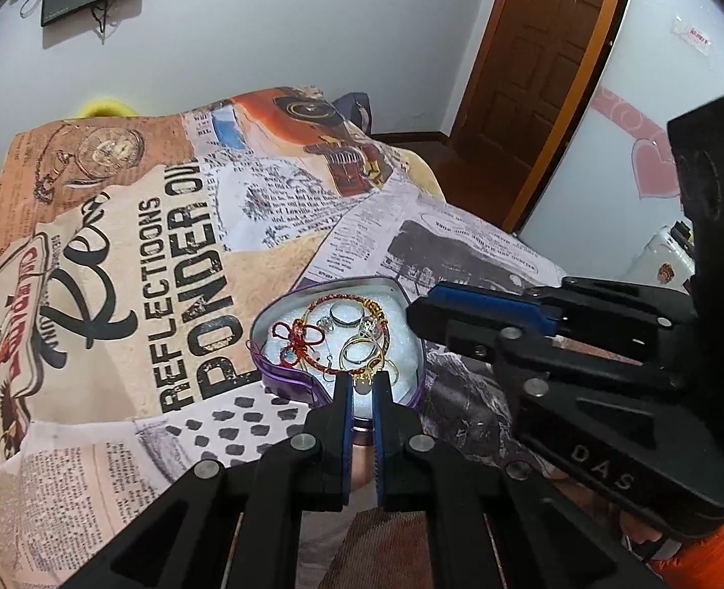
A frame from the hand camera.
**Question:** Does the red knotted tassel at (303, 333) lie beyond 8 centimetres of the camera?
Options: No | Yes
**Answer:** Yes

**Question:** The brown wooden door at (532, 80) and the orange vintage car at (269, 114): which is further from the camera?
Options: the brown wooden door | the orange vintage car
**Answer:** the brown wooden door

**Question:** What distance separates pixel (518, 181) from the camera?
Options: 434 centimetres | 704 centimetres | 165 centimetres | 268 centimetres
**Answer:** 165 centimetres

